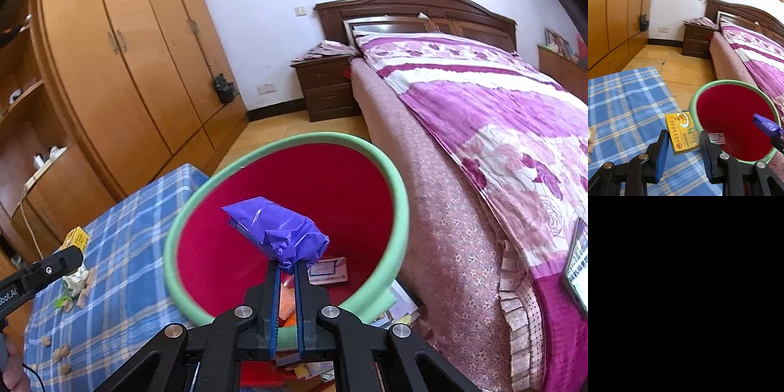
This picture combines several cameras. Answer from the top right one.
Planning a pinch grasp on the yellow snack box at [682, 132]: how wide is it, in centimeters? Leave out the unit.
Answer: 2.5
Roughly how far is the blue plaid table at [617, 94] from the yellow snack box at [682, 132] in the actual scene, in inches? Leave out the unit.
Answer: 9.9
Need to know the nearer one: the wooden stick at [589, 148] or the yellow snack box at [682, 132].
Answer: yellow snack box
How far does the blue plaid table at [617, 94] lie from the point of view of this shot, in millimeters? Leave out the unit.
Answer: 287
